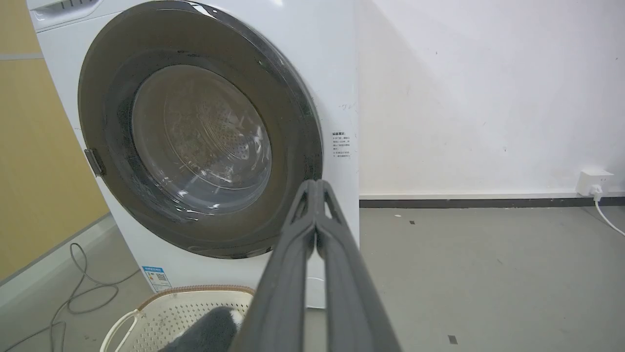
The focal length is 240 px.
Operator: i need the depth for the spot at (x=149, y=165)
In m, please. Just the number.
Robot: 0.526
Operator: i need the depth for the spot at (x=520, y=154)
In m, please. Just the number.
Robot: 0.872
Operator: i need the depth for the spot at (x=158, y=220)
In m, please. Just the number.
Robot: 0.528
Operator: i need the depth for the spot at (x=294, y=50)
In m, please. Just the number.
Robot: 0.371
Operator: i need the depth for the spot at (x=231, y=304)
In m, please. Just the number.
Robot: 0.561
